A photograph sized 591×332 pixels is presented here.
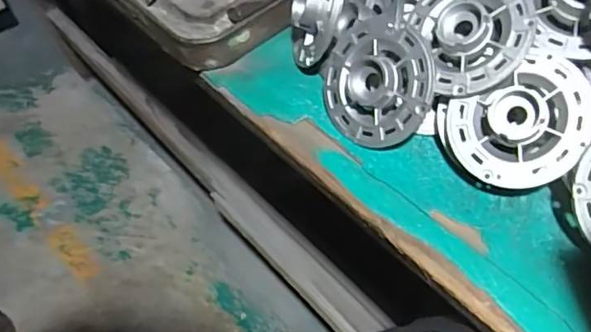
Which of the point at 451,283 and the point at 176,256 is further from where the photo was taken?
the point at 176,256

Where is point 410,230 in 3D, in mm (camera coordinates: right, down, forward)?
(95, 53, 462)

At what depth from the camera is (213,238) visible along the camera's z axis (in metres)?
1.308

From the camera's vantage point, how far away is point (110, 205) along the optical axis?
136.9 centimetres

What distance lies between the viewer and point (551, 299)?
1.344 feet

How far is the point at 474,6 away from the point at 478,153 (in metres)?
0.121

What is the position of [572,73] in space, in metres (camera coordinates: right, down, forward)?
(0.217, -0.072, 0.432)

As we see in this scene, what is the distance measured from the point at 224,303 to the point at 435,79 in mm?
859

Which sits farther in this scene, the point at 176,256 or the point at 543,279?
the point at 176,256

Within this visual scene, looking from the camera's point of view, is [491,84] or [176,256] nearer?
[491,84]

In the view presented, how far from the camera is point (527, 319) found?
40.4 cm

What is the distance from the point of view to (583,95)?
0.426 meters

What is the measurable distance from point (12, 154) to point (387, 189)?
130.1 cm

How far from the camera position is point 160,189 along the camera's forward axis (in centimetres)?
136.6

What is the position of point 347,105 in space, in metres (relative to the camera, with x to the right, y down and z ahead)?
(0.048, -0.055, 0.517)

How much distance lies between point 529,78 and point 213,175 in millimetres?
749

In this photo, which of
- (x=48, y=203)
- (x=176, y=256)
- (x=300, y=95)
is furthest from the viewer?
(x=48, y=203)

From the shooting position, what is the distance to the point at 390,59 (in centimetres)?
49.6

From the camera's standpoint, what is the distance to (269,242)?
1.072 m

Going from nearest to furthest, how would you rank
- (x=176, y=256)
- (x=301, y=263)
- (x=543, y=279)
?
(x=543, y=279), (x=301, y=263), (x=176, y=256)

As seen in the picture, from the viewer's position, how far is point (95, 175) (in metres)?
1.433

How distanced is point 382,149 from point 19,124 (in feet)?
4.376

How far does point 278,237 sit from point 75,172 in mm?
657
